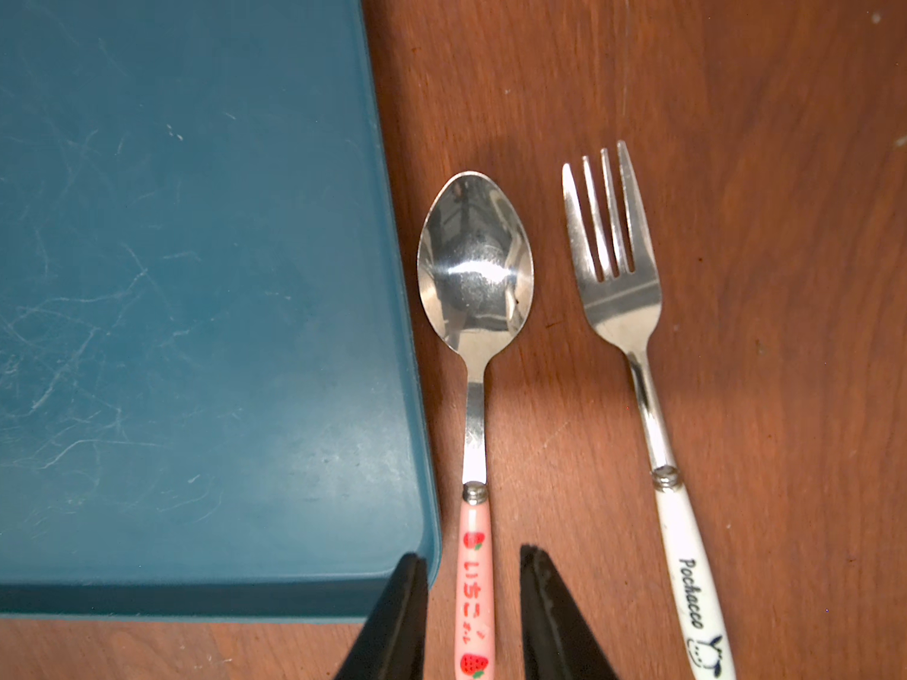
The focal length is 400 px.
Q1. Which way should the gripper move sideways to back away from the fork @ (x=621, y=292), left or right, from the camera's view?
[a] right
[b] left
A1. [b]

Q2. Where would the tray @ (x=178, y=446) land, bottom or top, once the image is given a quarter-turn counterclockwise?
[a] top
[b] bottom
A2. [b]

Q3. If a plate must go to the left of both the fork @ (x=621, y=292) and the spoon @ (x=474, y=256) in the image, which one must it go beside, the spoon @ (x=474, y=256) or the fork @ (x=621, y=292)?
[a] the fork
[b] the spoon
A3. [b]

